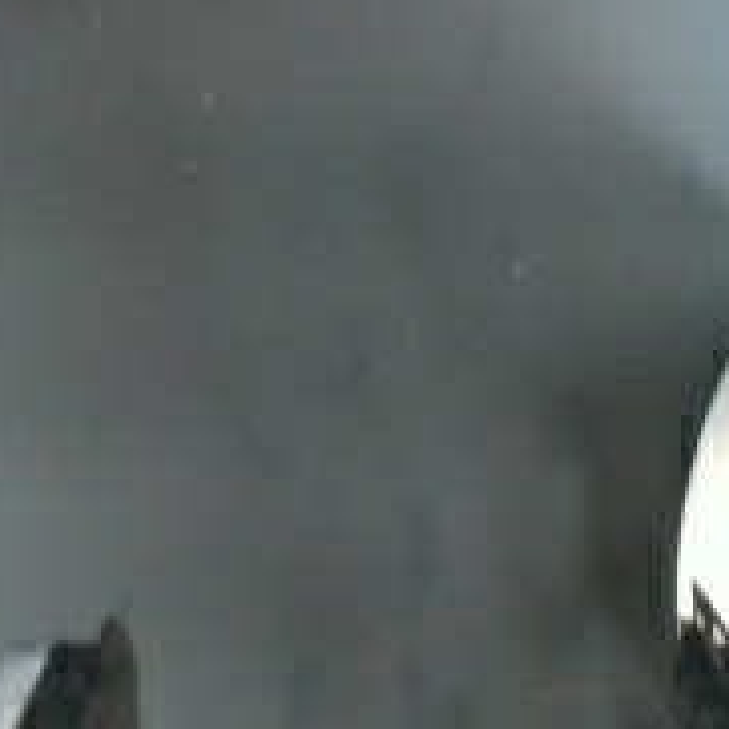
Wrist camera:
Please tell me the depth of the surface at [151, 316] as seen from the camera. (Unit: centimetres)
It's roughly 15.4 centimetres from the lens.
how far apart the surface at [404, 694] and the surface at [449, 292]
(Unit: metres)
The distance is about 0.064 metres.
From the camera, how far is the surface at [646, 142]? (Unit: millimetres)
156 millimetres.
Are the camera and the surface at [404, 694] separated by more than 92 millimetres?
Yes.
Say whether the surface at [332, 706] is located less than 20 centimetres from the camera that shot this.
Yes.
